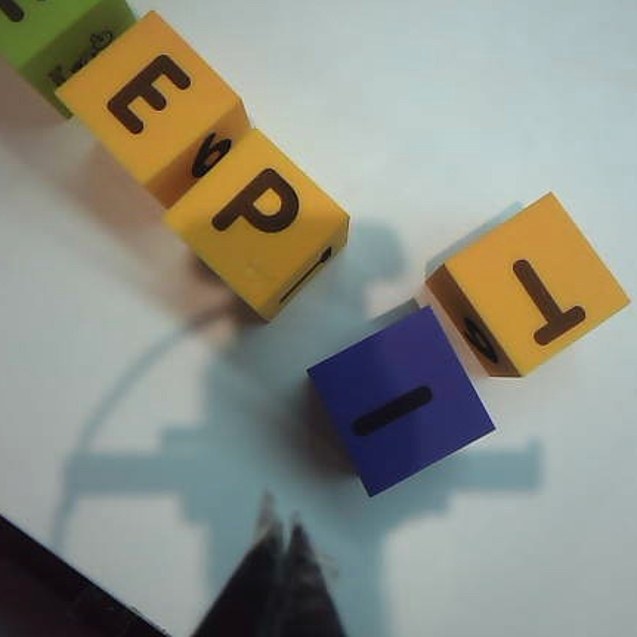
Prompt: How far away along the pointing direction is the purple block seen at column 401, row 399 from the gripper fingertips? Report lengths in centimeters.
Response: Along the gripper's pointing direction, the purple block seen at column 401, row 399 lies ahead of the fingertips by 12.1cm.

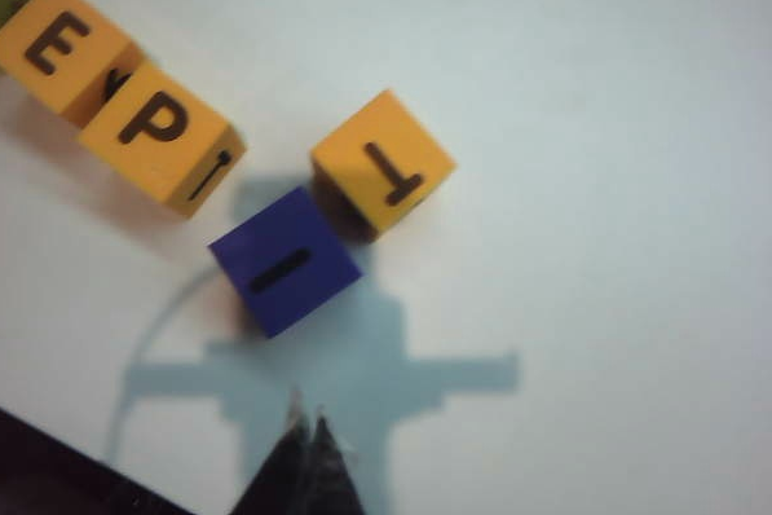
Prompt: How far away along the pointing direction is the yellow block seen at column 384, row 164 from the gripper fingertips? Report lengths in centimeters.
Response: Along the gripper's pointing direction, the yellow block seen at column 384, row 164 lies ahead of the fingertips by 18.2cm.

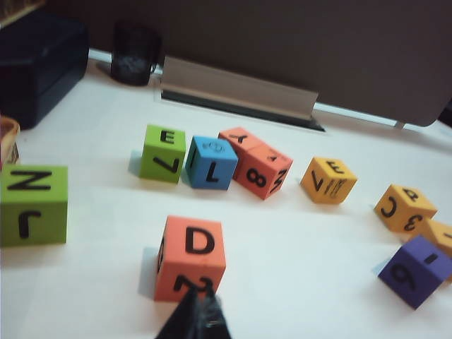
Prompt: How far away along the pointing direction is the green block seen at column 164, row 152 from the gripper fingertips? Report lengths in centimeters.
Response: Along the gripper's pointing direction, the green block seen at column 164, row 152 lies ahead of the fingertips by 28.0cm.

